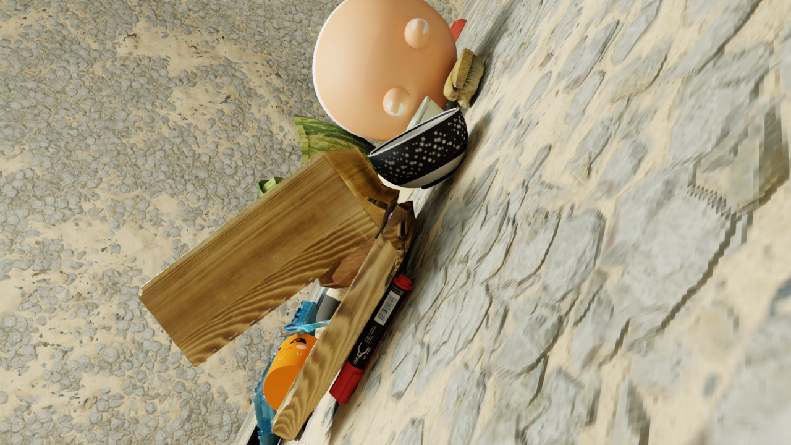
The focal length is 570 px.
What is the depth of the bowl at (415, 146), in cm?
66.7
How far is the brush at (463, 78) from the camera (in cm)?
87.5
